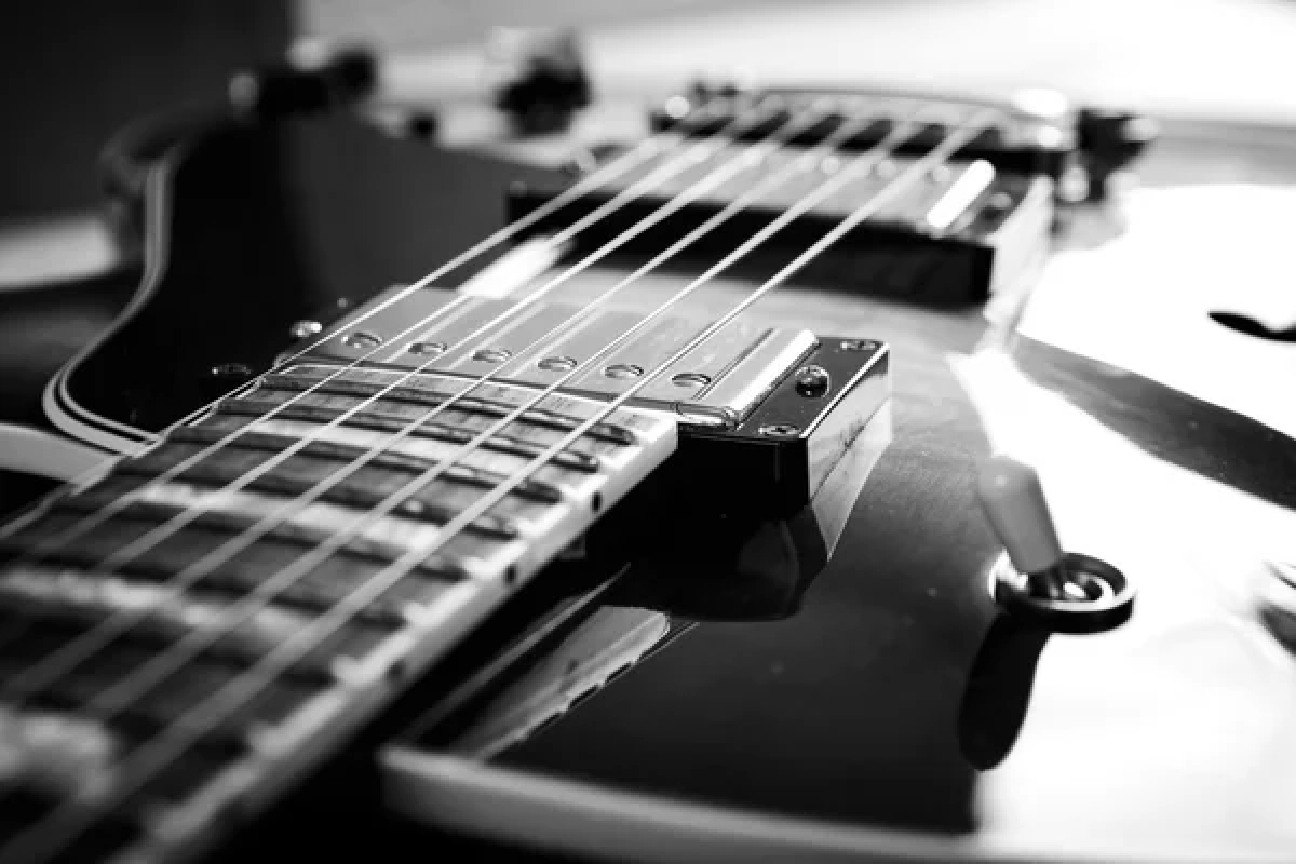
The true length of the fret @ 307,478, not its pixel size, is 2.0 inches.
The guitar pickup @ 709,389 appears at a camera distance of 11.6 inches.
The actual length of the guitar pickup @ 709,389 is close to 3.2 inches.
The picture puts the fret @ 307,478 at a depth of 10.6 inches.
